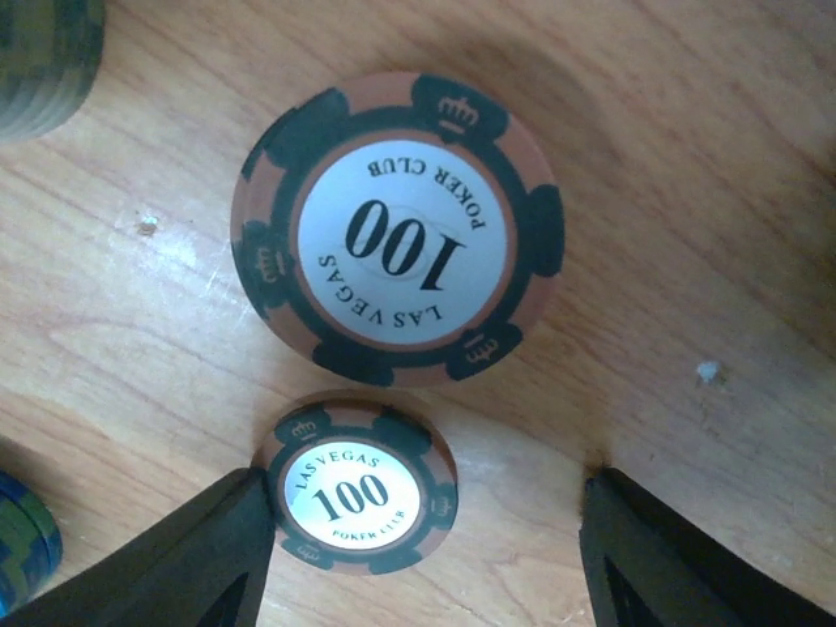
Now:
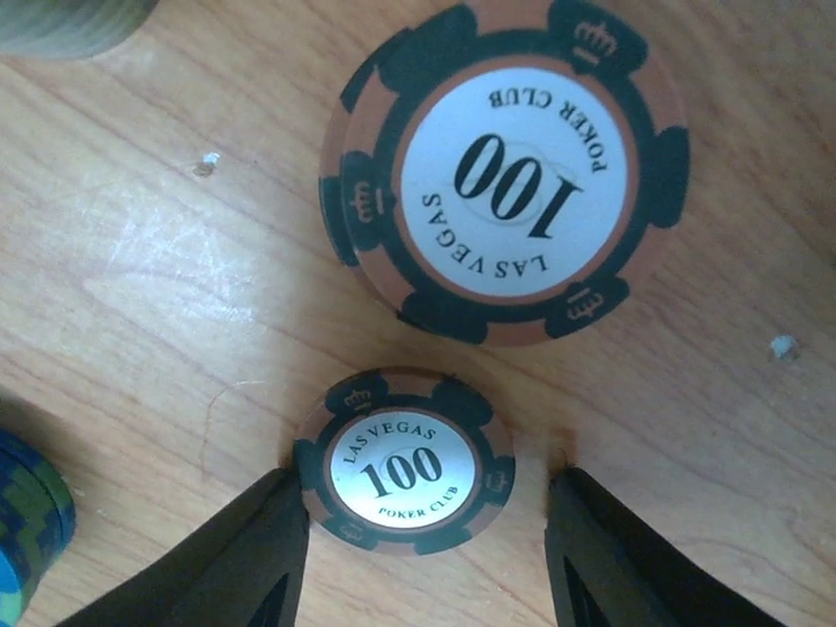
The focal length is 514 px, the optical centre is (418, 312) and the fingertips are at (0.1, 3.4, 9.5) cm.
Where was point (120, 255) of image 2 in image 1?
[80, 308]
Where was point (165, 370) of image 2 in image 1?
[129, 409]
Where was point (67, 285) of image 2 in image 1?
[36, 336]
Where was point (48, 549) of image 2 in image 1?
[35, 574]
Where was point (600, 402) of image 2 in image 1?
[535, 430]
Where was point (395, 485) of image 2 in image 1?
[345, 509]
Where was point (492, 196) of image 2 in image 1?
[382, 255]
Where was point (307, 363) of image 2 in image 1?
[255, 399]
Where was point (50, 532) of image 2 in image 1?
[35, 558]
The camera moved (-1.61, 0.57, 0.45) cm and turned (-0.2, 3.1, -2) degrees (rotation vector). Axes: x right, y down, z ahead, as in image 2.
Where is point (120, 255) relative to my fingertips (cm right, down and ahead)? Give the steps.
Same point in image 1: (80, 308)
Lens distortion: small
With the camera's turn undone = (80, 308) rotated by (0.2, -3.1, 2) degrees = (39, 293)
Disparity in x = 39 − 120 = -81 px
Pixels from centre = 39 − 418 = -379 px
Depth = (focal length × move right − pixels from centre × move ahead) ÷ disparity = (514 × (-1.61) − (-379) × 0.45) ÷ (-81) = (-827.54 − (-170.55)) ÷ (-81) = -656.99 ÷ (-81) = 8.1 cm
Right of the camera = (x − centre x) × depth ÷ focal length = (120 − 418) × 8.1 ÷ 514 = -4.7 cm
Down from the camera = (y − centre y) × depth ÷ focal length = (255 − 312) × 8.1 ÷ 514 = -0.9 cm
From the fingertips = (right, down, depth) − fingertips = (-4.7, -0.9, 8.1) − (0.1, 3.4, 9.5) = (-4.8, -4.3, -1.4) cm
Between the fingers? no
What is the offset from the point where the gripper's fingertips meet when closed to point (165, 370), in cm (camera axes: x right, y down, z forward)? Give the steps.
Same point in image 1: (129, 409)
Lens distortion: small
With the camera's turn undone = (129, 409) rotated by (0.2, -3.1, 2) degrees = (88, 399)
Disparity in x = 88 − 165 = -77 px
Pixels from centre = 88 − 418 = -330 px
Depth = (focal length × move right − pixels from centre × move ahead) ÷ disparity = (514 × (-1.61) − (-330) × 0.45) ÷ (-77) = (-827.54 − (-148.5)) ÷ (-77) = -679.04 ÷ (-77) = 8.8 cm
Right of the camera = (x − centre x) × depth ÷ focal length = (165 − 418) × 8.8 ÷ 514 = -4.3 cm
Down from the camera = (y − centre y) × depth ÷ focal length = (370 − 312) × 8.8 ÷ 514 = 1.0 cm
From the fingertips = (right, down, depth) − fingertips = (-4.3, 1.0, 8.8) − (0.1, 3.4, 9.5) = (-4.4, -2.4, -0.7) cm
Between the fingers? no
